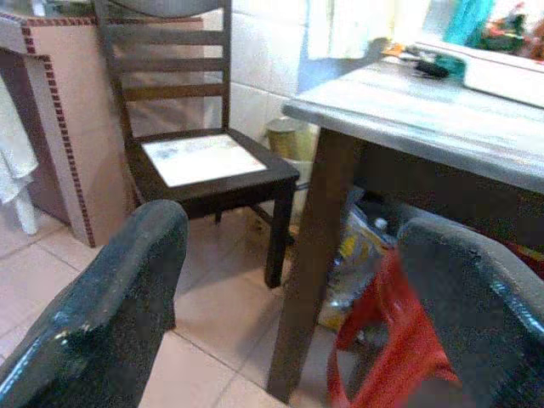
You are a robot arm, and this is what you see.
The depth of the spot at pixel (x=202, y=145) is 94 centimetres.
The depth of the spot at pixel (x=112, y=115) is 99 centimetres.
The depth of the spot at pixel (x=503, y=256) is 7 centimetres.
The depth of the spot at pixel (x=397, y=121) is 40 centimetres.
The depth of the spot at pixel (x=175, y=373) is 83 centimetres.
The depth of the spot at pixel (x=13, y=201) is 104 centimetres.
